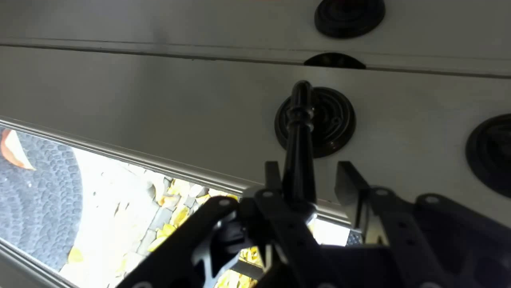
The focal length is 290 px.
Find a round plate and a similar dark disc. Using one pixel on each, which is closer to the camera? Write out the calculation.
Round plate: pixel (337, 128), depth ≈ 22.4 cm
Similar dark disc: pixel (493, 156), depth ≈ 18.5 cm
Compare the depths: 18.5 < 22.4
Closer to the camera: similar dark disc
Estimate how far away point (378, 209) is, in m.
0.11
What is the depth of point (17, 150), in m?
0.88
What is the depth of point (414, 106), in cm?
22.5
